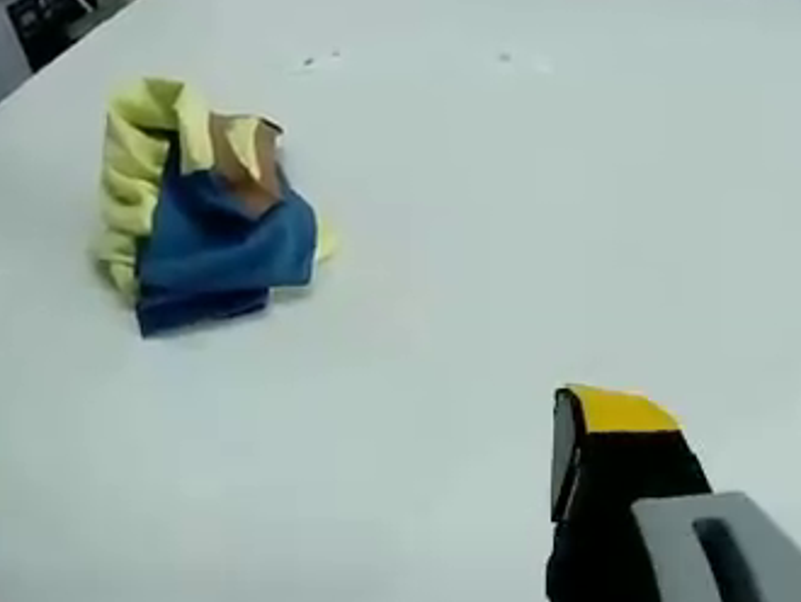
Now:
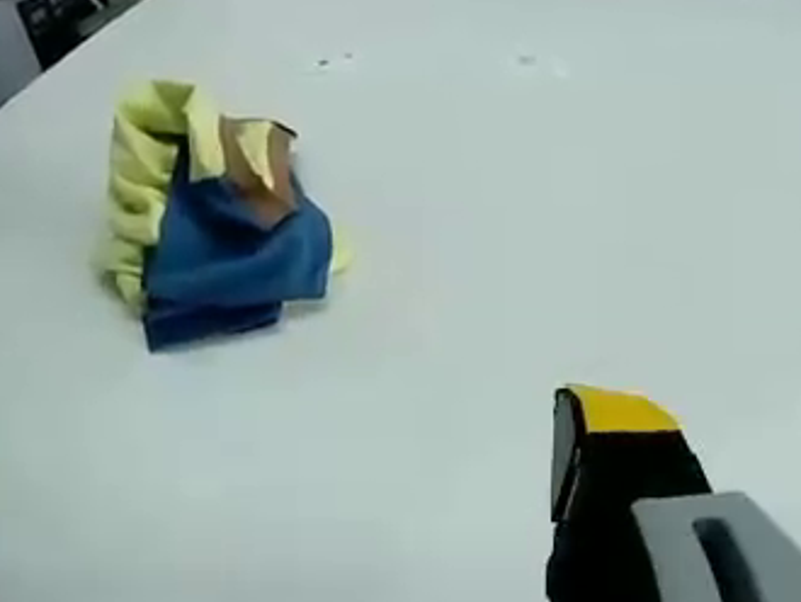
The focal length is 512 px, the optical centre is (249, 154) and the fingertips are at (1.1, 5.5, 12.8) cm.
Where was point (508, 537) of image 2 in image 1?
[505, 535]
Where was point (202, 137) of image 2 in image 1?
[192, 132]
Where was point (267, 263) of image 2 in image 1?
[255, 252]
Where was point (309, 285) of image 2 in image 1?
[294, 272]
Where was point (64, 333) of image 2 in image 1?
[59, 325]
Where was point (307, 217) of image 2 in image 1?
[292, 208]
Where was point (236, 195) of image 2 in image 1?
[225, 187]
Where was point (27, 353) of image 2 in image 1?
[24, 347]
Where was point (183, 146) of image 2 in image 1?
[174, 141]
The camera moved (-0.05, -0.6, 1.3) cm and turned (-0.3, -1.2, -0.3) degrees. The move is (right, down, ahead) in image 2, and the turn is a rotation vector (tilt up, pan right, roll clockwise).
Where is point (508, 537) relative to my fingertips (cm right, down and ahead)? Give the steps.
In image 1: (505, 535)
Lens distortion: too large to triangulate
Depth by eye ≈ 16.0 cm
Right of the camera ≈ 11.7 cm
Down from the camera ≈ 17.3 cm
Offset = (right, down, depth) - fingertips = (11.7, 17.3, 16.0) - (1.1, 5.5, 12.8) = (10.6, 11.8, 3.2) cm
Between the fingers? no
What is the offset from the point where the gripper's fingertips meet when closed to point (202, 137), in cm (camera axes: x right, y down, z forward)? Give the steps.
In image 1: (192, 132)
Lens distortion: small
Corrected for the turn = (192, 132) rotated by (0.3, 1.2, 0.3) degrees = (203, 129)
Disparity in y = 129 - 137 = -8 px, too small to triangulate
Depth by eye ≈ 32.2 cm
Right of the camera = (x - centre x) · depth / focal length = (202 - 249) · 32.2 / 512 = -3.0 cm
Down from the camera = (y - centre y) · depth / focal length = (137 - 154) · 32.2 / 512 = -1.1 cm
Offset = (right, down, depth) - fingertips = (-3.0, -1.1, 32.2) - (1.1, 5.5, 12.8) = (-4.1, -6.6, 19.4) cm
Between the fingers? no
